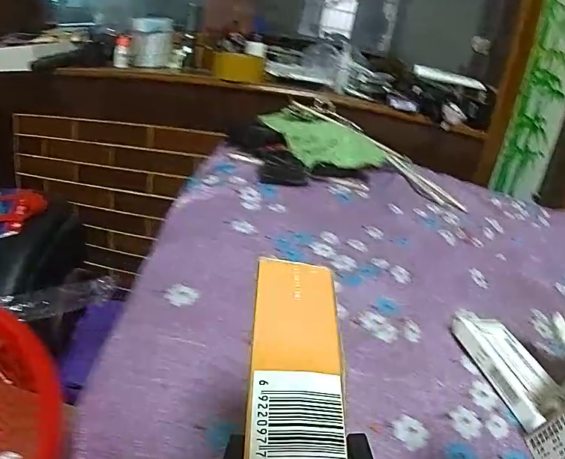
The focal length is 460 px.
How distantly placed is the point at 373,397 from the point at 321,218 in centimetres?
27.5

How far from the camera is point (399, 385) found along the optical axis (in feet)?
0.951

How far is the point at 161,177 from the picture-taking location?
0.974 m

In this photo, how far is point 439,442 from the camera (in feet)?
0.814

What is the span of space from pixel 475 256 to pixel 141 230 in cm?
76.2

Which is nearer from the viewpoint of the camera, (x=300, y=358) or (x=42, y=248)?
(x=300, y=358)

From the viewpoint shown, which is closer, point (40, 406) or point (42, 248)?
point (40, 406)

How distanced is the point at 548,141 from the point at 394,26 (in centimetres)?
49.6

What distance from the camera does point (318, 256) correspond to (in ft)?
1.443

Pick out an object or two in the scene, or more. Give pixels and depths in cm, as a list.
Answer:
- dark wooden sideboard (151,93): 91.1 cm

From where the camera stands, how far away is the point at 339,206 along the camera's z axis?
0.567m

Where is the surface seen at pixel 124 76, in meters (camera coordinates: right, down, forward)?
(-0.331, -0.337, 0.905)

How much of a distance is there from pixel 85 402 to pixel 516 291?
1.439 feet

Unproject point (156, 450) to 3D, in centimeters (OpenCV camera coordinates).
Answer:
(-6.5, 10.9, 20.8)

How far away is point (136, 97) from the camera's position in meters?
0.919

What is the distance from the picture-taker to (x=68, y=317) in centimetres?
85.3

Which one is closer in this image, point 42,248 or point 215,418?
point 215,418

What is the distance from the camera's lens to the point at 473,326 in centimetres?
34.4
